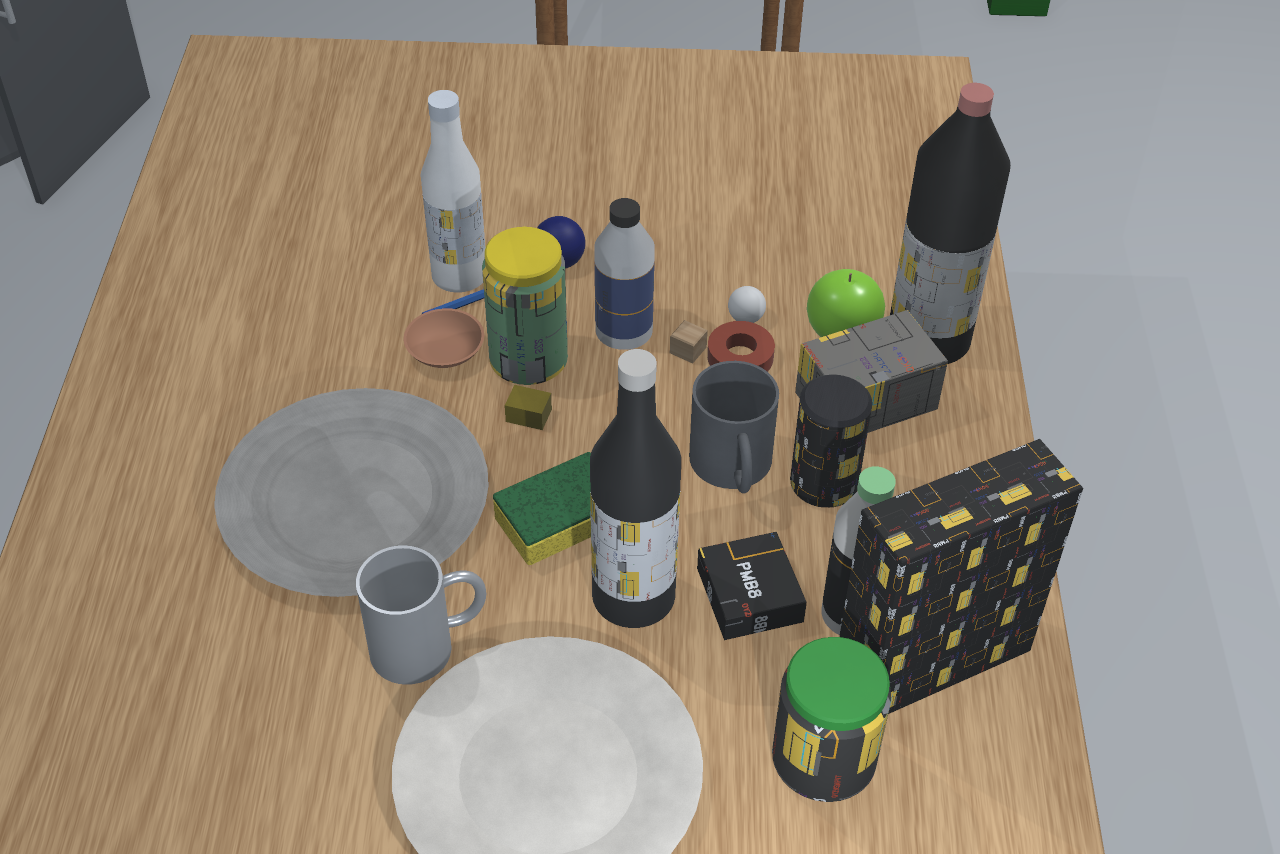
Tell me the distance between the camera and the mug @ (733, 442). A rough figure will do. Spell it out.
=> One hundred fifty-five centimetres.
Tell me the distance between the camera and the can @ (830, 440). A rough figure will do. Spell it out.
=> One hundred fifty-one centimetres.
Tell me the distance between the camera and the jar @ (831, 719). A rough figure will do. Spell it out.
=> One hundred twenty-eight centimetres.
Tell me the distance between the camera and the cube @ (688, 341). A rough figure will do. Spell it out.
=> One hundred sixty-nine centimetres.
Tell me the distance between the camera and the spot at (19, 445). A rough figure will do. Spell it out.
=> Two hundred forty-three centimetres.
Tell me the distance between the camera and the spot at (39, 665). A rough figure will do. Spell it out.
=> One hundred forty-five centimetres.
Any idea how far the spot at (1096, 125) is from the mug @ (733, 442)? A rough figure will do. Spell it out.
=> One hundred sixty-nine centimetres.
